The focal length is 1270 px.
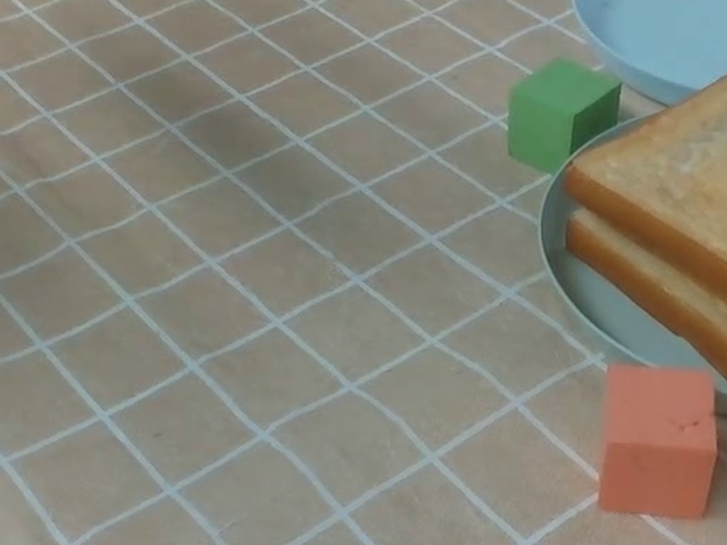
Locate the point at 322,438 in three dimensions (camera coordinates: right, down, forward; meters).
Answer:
(-0.015, 0.060, 0.454)

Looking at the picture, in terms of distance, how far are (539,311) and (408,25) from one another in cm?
22.8

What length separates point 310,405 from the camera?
0.467 m

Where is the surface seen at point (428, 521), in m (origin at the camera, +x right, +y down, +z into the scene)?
(0.022, 0.084, 0.422)

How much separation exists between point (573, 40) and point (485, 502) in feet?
0.992

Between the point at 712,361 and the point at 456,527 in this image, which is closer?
the point at 456,527

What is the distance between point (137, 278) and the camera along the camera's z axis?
0.527 m

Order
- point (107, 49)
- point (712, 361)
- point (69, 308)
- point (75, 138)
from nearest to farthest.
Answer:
point (712, 361)
point (69, 308)
point (75, 138)
point (107, 49)

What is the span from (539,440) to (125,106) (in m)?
0.289

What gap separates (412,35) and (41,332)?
26.3cm

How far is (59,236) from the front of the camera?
0.551 metres

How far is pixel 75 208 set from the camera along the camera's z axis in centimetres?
56.5

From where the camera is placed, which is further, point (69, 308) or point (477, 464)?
point (69, 308)

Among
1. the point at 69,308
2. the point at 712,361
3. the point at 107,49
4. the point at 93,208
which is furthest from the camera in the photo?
the point at 107,49

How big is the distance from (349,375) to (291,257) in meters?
0.076

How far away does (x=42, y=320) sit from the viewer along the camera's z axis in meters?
0.510

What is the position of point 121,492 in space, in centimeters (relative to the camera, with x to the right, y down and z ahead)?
(-8.4, 7.7, 43.9)

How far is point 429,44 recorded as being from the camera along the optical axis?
656mm

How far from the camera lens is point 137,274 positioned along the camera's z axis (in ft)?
1.735

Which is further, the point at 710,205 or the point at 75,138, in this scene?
the point at 75,138

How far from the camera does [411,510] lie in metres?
0.427

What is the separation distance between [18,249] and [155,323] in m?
0.080

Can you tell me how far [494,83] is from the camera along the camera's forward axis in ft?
2.053
